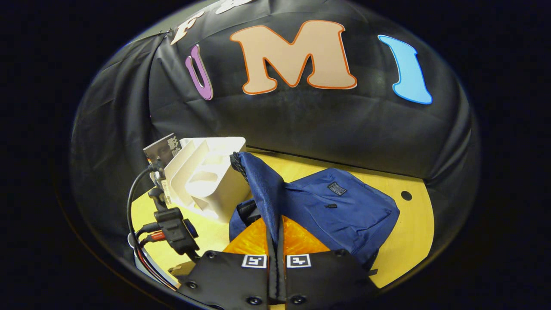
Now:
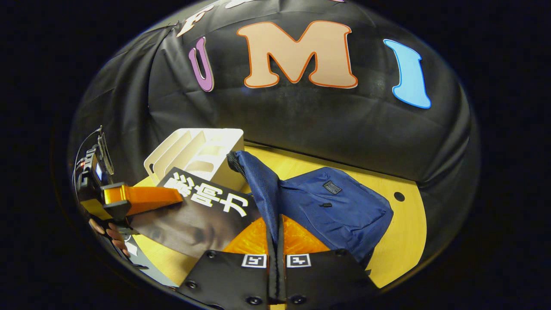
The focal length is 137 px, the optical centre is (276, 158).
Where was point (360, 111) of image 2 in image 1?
[362, 111]
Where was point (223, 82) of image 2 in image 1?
[222, 90]
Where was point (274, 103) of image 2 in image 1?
[275, 108]
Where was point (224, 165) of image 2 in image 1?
[229, 174]
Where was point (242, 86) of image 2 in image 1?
[241, 93]
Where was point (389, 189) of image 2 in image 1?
[396, 188]
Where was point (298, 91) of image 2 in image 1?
[298, 95]
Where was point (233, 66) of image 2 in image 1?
[230, 72]
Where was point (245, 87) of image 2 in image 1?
[244, 94]
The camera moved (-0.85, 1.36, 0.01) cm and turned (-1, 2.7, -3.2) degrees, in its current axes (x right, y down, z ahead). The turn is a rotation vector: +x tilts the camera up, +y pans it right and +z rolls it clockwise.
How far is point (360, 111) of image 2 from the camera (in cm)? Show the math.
In image 1: (362, 111)
Lens distortion: too large to triangulate
Depth ≈ 34.6 cm
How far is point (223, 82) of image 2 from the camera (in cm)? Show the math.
In image 1: (222, 90)
Lens distortion: too large to triangulate
Depth ≈ 44.1 cm
